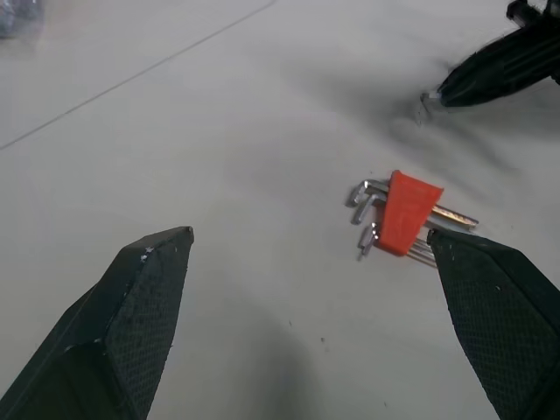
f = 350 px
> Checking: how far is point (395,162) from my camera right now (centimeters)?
Depth: 20.8 cm.
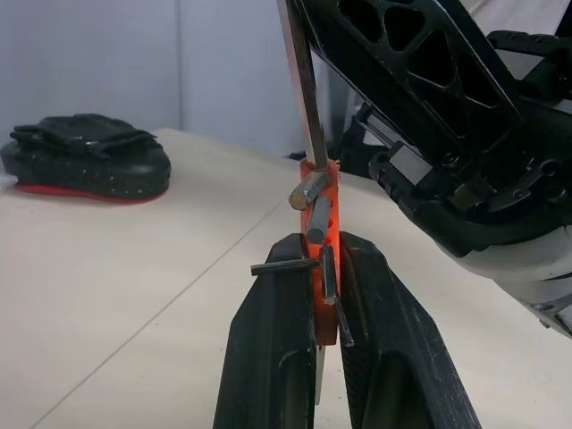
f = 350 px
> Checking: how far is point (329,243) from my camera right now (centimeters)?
Depth: 7.8 cm.
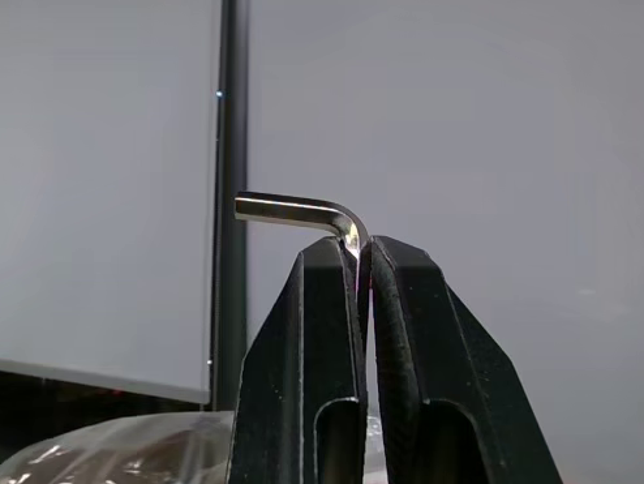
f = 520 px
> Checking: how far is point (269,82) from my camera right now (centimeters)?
Depth: 83.5 cm.
